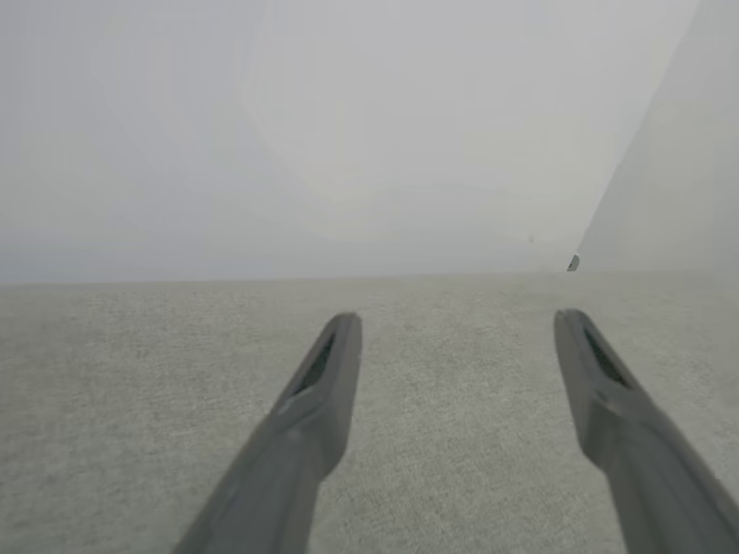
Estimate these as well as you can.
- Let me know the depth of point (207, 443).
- about 203 mm
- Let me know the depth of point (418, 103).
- about 455 mm
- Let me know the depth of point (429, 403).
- about 239 mm
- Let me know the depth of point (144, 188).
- about 415 mm
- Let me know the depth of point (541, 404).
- about 251 mm
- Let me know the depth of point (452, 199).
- about 541 mm
